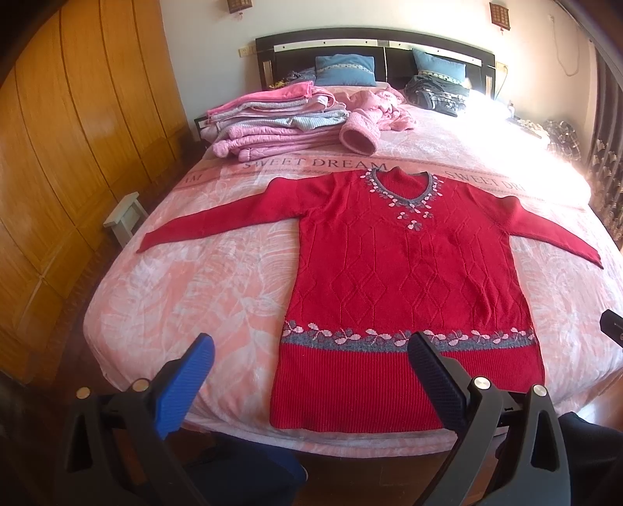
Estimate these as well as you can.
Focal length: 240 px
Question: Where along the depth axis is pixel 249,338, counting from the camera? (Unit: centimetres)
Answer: About 30.7 cm.

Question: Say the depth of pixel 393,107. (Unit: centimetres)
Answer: 87.1 cm or so.

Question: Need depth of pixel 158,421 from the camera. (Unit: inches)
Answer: Roughly 2.2 in from the viewpoint.

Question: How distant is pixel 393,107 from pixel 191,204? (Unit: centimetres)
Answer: About 94.2 cm apart.

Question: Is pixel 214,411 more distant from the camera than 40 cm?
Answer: No.

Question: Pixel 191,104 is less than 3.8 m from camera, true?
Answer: Yes.

